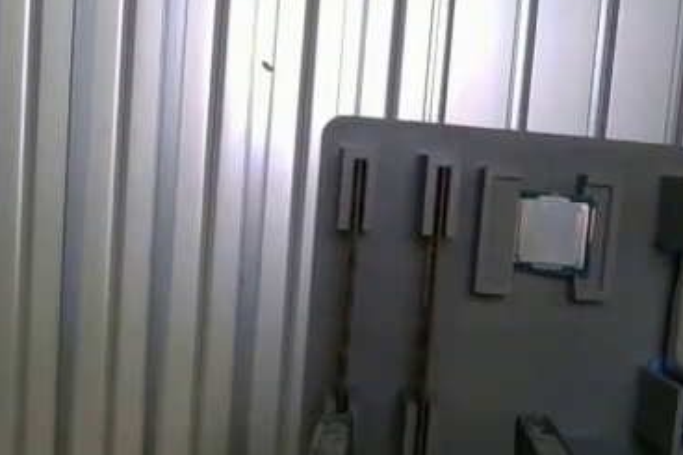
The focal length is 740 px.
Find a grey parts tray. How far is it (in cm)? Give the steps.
Position in the image: (515, 335)
Opposite edges: (310, 321), (663, 348)
Apparent size = √((663 − 310)² + (348 − 321)²) = 354 px
Physical size ≈ 17.1 cm
Depth = focal length × physical size / apparent size = 740 × 17.1 / 354 = 35.7 cm
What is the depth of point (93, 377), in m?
0.336
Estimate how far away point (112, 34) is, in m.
0.323
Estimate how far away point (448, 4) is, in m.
0.336
